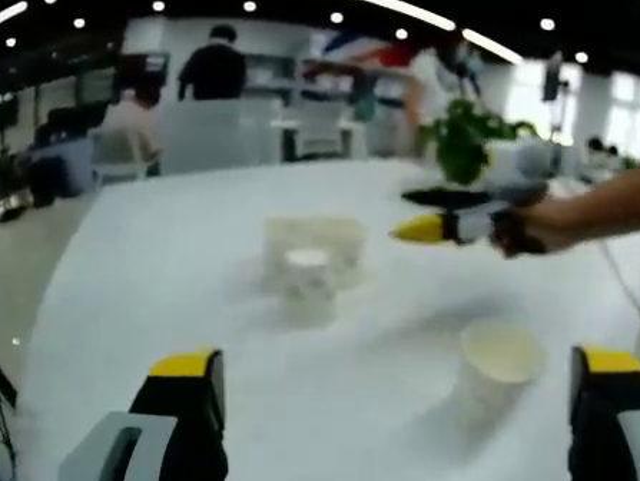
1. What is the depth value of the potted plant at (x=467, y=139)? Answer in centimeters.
Maybe 69.0 cm.
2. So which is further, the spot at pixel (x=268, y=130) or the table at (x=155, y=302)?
Farther: the spot at pixel (x=268, y=130)
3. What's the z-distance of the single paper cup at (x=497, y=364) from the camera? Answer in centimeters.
Its depth is about 19.1 cm.
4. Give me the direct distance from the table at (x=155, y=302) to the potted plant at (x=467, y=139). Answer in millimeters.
It comes to 768 mm.
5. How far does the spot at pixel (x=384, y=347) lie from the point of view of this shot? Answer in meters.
Depth: 0.328 m.
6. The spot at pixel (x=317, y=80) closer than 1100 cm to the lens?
Yes.
